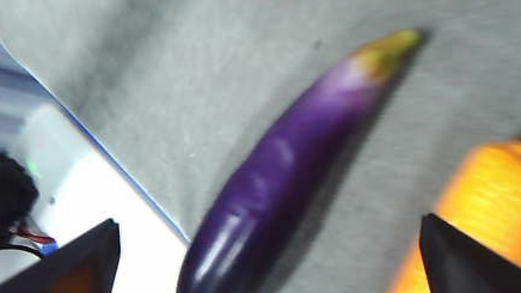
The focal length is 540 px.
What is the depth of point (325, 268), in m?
0.302
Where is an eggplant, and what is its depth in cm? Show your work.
Pixel: (284, 183)
Endpoints: (257, 144), (320, 186)
Span in the image = √((320 − 257)² + (186 − 144)²) = 76 px
Real span ≈ 4.1 cm
Distance from the camera = focal length × real span / span in the image = 540 × 4.1 / 76 = 29.1 cm
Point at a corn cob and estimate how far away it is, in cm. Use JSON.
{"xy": [508, 207], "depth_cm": 22.5}
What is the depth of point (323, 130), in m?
0.288
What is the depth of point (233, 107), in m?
0.358
